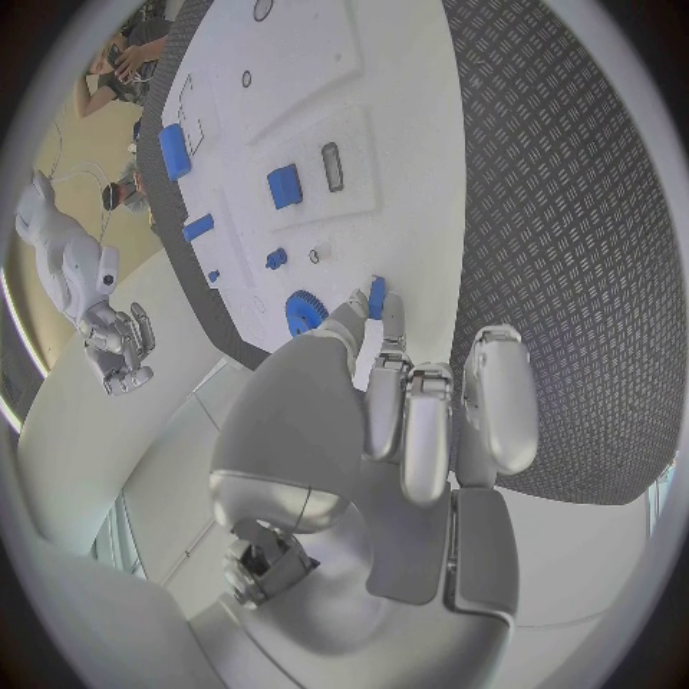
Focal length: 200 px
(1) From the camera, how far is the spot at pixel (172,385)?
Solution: I'd say 101.7 centimeters.
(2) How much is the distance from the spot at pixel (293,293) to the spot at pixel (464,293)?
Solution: Looks like 14.8 centimeters.
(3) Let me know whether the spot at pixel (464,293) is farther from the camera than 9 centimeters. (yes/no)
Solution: Yes.
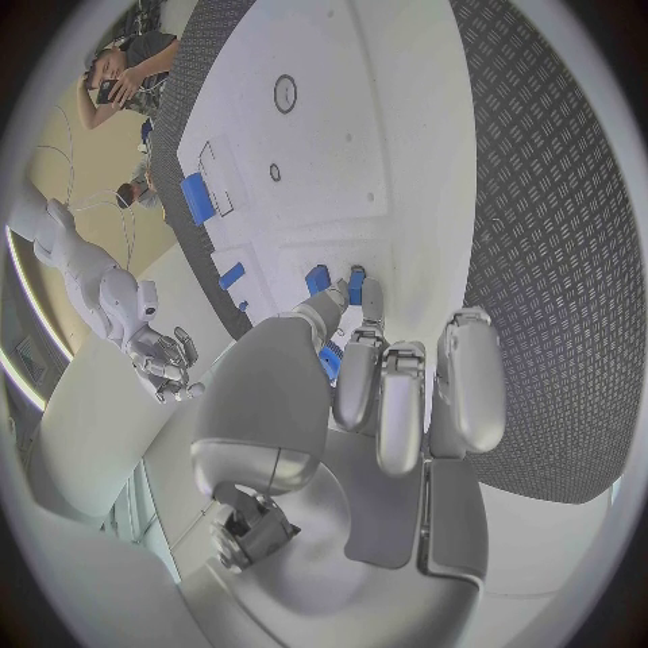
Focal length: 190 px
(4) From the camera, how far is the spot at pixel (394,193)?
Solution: I'd say 9.2 centimeters.
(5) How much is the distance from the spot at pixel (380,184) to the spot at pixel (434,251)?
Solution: Looks like 4.6 centimeters.
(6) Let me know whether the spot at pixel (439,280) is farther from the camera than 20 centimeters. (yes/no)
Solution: No.
